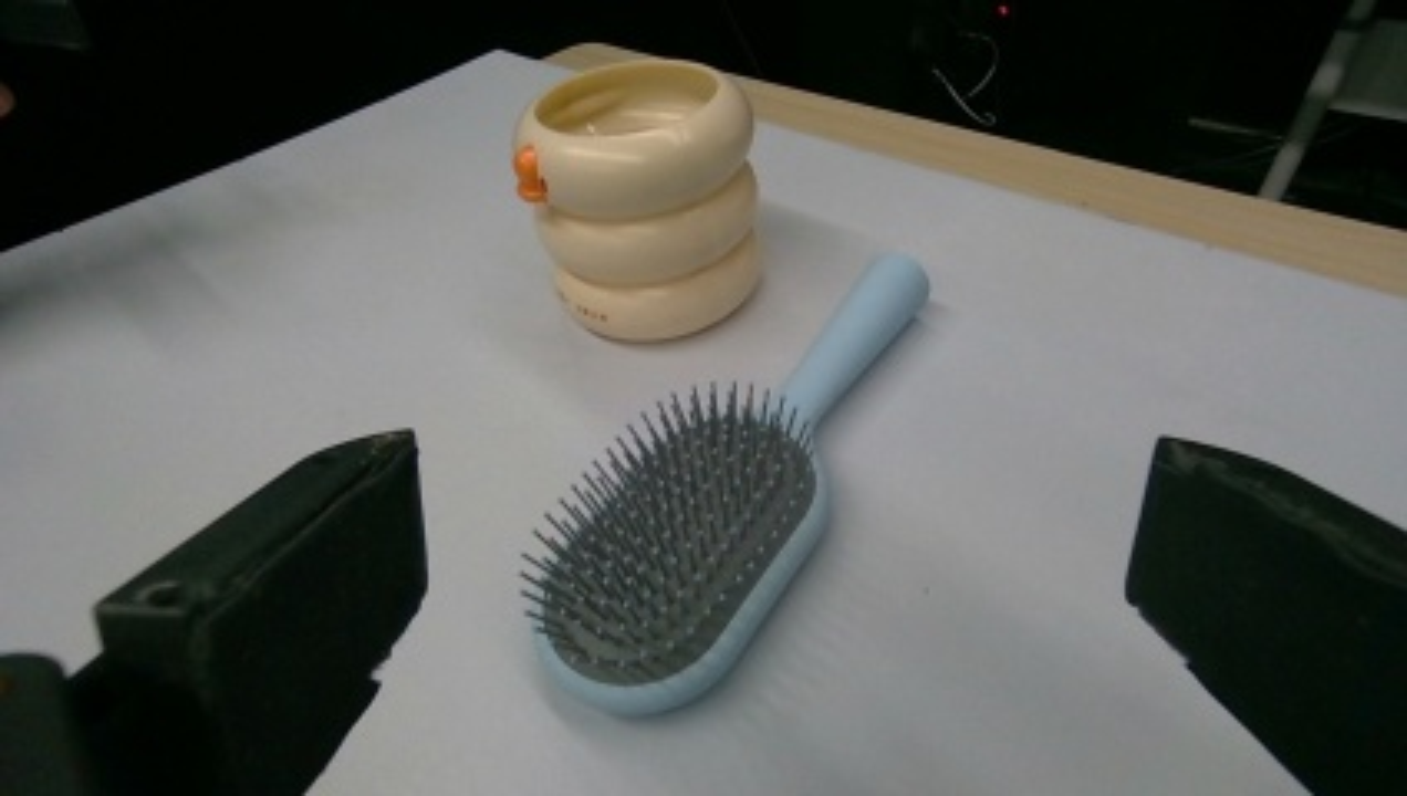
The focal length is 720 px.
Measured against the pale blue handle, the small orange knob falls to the left in the image.
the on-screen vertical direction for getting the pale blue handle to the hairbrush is down
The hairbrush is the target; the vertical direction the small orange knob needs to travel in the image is down.
